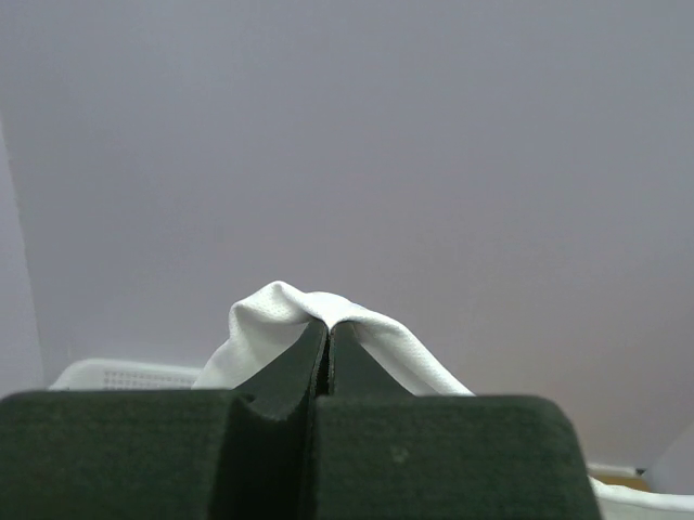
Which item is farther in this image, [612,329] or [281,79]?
[612,329]

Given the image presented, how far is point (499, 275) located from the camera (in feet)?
2.09

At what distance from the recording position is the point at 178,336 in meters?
0.66

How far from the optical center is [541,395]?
773mm

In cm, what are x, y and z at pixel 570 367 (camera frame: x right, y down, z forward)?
(38.9, 18.1, 74.1)

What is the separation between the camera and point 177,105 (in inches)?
19.42

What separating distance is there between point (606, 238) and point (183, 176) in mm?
595

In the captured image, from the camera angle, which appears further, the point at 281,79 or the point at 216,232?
the point at 216,232

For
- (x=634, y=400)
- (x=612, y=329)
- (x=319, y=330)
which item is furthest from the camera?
(x=634, y=400)

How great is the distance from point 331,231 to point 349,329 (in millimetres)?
471

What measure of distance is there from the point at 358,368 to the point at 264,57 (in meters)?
0.47

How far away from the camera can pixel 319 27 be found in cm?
45.8

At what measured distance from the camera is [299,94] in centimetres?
49.3

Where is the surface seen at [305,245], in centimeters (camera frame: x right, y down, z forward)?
(-6.2, -2.8, 59.6)

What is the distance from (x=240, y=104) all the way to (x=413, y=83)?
0.20 metres

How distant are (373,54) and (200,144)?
232 mm

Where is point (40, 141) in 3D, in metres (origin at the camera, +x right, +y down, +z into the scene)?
(-0.372, -0.149, 0.505)

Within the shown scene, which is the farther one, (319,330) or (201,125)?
(201,125)

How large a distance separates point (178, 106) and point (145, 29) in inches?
3.22

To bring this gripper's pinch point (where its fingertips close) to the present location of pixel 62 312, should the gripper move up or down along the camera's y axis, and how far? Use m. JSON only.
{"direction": "down", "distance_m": 0.052}

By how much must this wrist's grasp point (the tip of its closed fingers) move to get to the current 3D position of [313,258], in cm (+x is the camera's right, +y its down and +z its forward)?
(-4.5, -2.8, 45.7)

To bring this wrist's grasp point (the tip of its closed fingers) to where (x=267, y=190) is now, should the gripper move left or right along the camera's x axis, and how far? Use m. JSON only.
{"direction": "left", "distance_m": 0.101}

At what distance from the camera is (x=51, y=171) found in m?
0.52

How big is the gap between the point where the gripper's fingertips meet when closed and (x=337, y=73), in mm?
410

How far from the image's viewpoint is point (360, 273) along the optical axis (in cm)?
62.3

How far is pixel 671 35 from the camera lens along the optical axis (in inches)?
18.67

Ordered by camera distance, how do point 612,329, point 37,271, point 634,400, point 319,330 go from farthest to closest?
point 634,400, point 612,329, point 37,271, point 319,330
